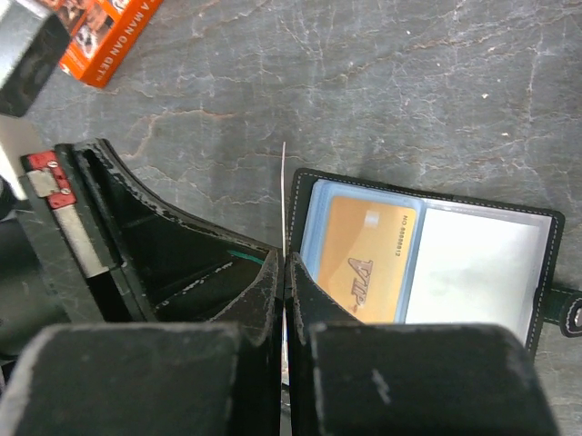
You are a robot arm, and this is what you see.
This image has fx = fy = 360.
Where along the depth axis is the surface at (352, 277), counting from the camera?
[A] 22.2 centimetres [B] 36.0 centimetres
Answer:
A
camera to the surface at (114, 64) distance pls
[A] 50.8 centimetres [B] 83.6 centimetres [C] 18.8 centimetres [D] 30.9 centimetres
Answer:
D
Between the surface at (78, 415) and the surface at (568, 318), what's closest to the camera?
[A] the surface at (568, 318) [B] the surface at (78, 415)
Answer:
B
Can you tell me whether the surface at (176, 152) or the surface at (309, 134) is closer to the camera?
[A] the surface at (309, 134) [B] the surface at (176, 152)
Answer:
A
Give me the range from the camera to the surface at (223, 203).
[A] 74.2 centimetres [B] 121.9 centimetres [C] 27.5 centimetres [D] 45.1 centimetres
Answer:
C
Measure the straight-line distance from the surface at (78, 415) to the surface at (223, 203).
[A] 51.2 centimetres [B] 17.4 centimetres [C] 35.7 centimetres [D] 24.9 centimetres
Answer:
D
